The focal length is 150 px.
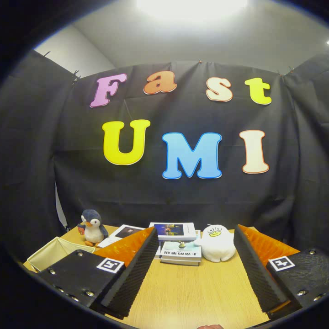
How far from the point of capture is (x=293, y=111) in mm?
762

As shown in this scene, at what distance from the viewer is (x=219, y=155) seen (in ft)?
2.897

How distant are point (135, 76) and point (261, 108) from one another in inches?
38.82

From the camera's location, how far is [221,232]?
0.526 metres

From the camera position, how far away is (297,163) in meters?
0.732

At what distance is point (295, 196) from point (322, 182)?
24.1 centimetres

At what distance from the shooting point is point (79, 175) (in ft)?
3.307

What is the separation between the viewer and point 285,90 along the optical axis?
0.782m

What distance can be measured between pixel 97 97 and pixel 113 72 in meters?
0.287

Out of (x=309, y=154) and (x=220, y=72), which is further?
(x=220, y=72)

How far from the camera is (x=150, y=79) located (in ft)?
3.173

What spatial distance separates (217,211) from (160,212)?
1.238 feet

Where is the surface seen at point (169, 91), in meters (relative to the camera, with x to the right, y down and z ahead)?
(0.007, -0.591, 0.944)

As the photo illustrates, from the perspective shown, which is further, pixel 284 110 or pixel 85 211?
pixel 284 110

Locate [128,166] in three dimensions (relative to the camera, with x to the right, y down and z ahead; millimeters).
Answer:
(-239, 14, 962)

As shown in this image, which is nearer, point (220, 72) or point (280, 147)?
point (280, 147)

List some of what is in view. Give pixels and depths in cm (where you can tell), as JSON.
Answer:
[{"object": "toy penguin", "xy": [92, 226], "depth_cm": 60.4}, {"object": "round white plush toy", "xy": [217, 243], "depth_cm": 49.1}, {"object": "pale cloth box", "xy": [55, 256]}]

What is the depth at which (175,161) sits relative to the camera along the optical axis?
922 millimetres
